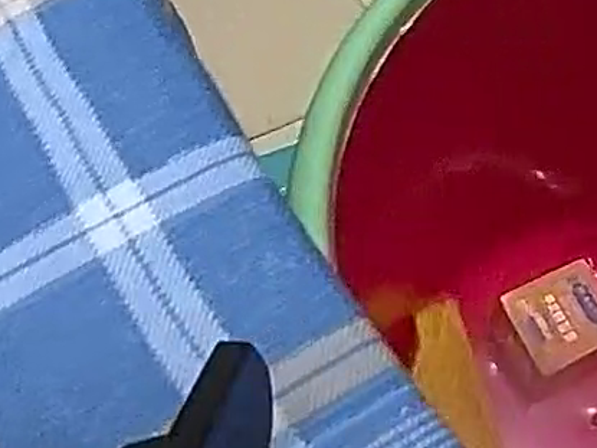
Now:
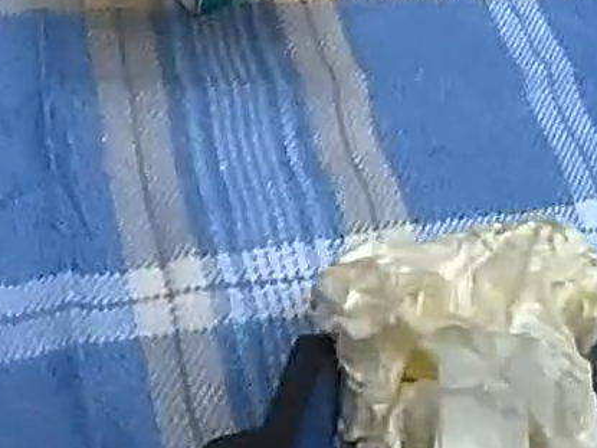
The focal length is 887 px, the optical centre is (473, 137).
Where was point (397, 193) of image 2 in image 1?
out of view
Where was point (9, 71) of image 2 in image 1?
out of view
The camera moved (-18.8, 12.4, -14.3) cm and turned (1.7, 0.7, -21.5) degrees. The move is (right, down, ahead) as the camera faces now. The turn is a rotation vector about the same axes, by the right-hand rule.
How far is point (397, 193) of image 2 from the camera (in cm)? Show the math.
Same point in image 1: out of view, so can't triangulate
Depth: about 16.2 cm
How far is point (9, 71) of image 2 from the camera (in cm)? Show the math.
Same point in image 1: out of view, so can't triangulate
Depth: about 14.6 cm
